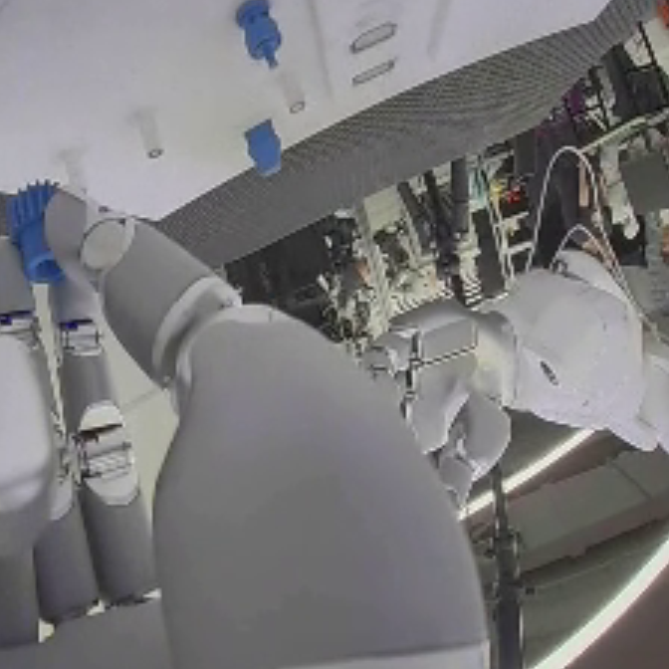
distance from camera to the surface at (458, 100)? Its depth is about 36.5 cm.
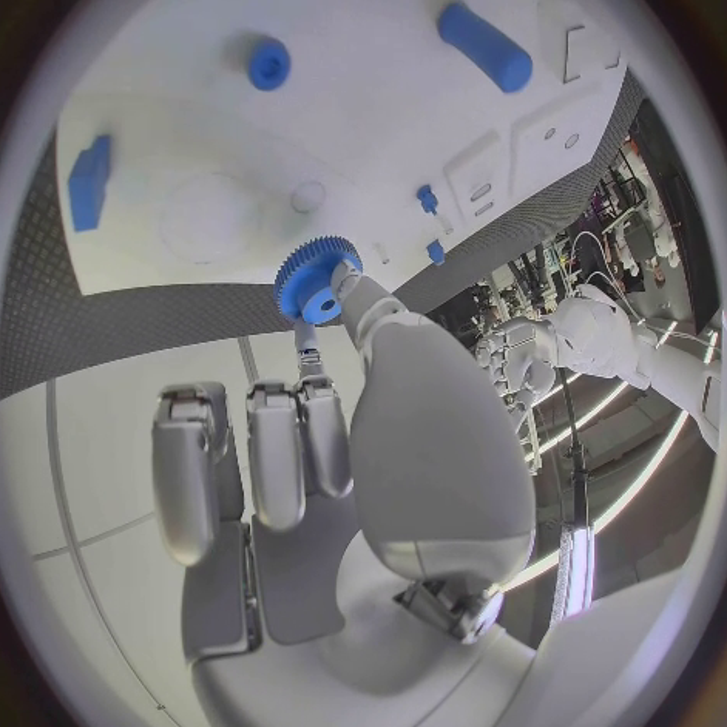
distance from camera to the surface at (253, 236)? Its depth is about 12.8 cm.
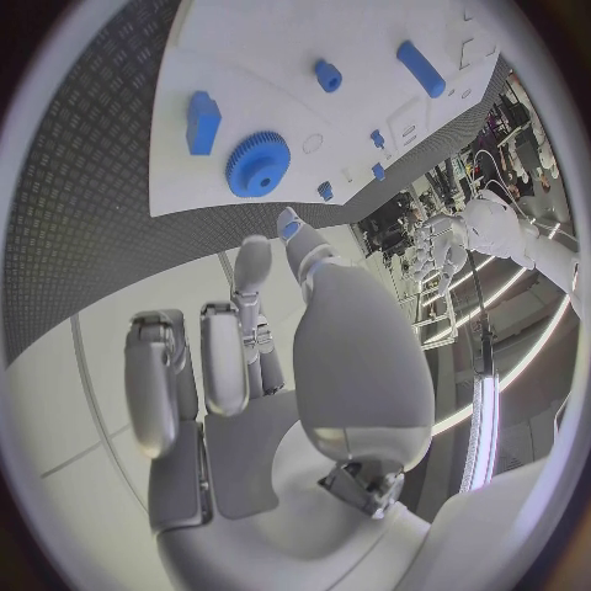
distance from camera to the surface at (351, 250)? Its depth is about 132.9 cm.
